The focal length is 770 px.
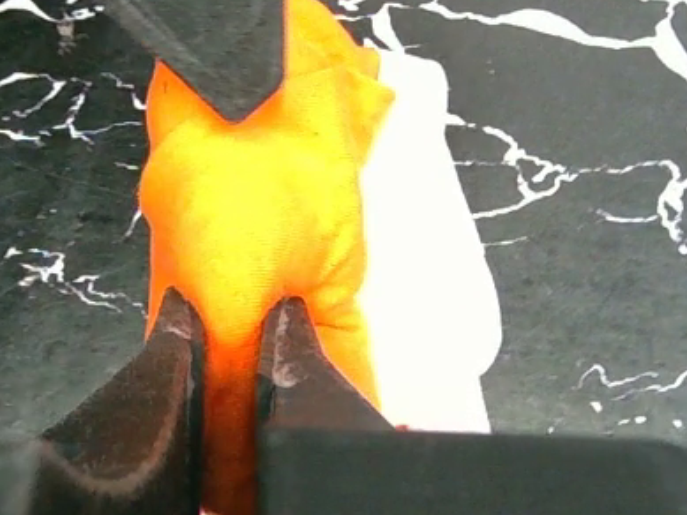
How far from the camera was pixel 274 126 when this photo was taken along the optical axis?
13.3cm

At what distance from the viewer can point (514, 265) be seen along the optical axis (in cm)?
18.5

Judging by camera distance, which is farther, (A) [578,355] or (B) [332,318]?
(A) [578,355]

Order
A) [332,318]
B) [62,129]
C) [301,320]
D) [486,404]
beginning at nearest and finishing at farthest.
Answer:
1. [301,320]
2. [332,318]
3. [486,404]
4. [62,129]

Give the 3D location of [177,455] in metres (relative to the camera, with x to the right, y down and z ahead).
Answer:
(-0.016, 0.019, 0.073)

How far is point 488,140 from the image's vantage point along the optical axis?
0.197 metres

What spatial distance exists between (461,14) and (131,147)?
97mm

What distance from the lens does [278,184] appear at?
129 mm

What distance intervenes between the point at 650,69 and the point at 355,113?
0.093 meters

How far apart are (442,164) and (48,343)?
0.350 ft

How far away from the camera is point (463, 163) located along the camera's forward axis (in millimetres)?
195

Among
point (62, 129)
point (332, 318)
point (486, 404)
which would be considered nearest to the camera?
point (332, 318)

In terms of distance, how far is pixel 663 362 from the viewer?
0.176 m

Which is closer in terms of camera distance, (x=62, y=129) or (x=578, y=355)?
(x=578, y=355)

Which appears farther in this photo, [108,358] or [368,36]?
[368,36]

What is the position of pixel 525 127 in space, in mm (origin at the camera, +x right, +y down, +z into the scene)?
(46, -33, 198)

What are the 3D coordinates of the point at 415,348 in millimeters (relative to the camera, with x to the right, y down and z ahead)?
(16, 21, 179)

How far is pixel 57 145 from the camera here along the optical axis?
0.201m

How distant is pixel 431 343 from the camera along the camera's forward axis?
0.588ft

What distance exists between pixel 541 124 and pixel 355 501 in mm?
178

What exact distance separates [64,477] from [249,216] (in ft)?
0.290

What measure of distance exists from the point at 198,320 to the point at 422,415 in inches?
2.72

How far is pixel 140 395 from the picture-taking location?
9.2 centimetres
